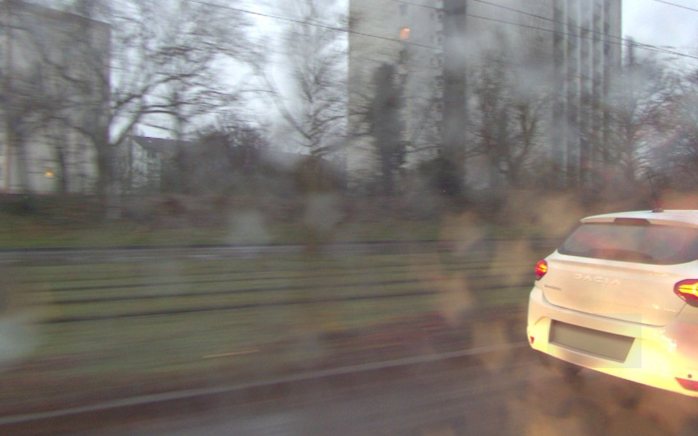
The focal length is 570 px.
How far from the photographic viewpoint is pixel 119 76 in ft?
115

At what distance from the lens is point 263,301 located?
8021mm

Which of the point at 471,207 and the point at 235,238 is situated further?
the point at 471,207

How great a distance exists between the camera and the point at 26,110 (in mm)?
22970

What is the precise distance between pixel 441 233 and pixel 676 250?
82.1 feet

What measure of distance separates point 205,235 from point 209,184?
7.15 m

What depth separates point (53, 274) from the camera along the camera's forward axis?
11.0 m

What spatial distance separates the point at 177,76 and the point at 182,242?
10.3 metres

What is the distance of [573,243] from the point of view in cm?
374

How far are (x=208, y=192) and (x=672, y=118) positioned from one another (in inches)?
865

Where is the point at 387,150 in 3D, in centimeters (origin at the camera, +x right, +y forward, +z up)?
(242, 3508, 405)

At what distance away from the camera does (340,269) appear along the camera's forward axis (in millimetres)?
12542

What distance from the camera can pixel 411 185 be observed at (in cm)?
3545

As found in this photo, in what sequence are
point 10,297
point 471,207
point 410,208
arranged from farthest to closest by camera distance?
point 471,207, point 410,208, point 10,297

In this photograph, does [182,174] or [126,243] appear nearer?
[126,243]

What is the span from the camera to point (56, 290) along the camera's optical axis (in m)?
8.99

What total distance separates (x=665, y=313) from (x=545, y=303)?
27.7 inches

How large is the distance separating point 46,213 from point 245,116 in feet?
36.9

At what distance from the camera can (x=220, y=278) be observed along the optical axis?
10.5 meters

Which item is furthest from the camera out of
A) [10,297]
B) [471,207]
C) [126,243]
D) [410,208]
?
[471,207]

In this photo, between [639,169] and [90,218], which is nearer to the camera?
[90,218]

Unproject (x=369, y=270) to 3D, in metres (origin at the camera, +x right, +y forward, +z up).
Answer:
(0.45, 12.28, -1.08)

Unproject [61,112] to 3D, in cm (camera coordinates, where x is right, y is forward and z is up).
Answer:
(-1499, 2966, 526)
